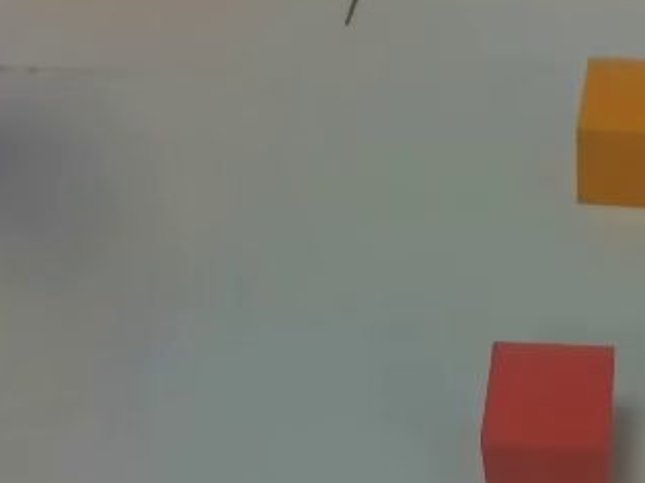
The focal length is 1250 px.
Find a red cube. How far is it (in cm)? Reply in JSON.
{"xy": [545, 436], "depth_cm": 38.4}
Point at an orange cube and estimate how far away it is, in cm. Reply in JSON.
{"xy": [637, 99], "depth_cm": 47.7}
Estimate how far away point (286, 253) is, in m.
0.489
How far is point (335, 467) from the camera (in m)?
0.426
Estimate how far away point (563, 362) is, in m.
0.400
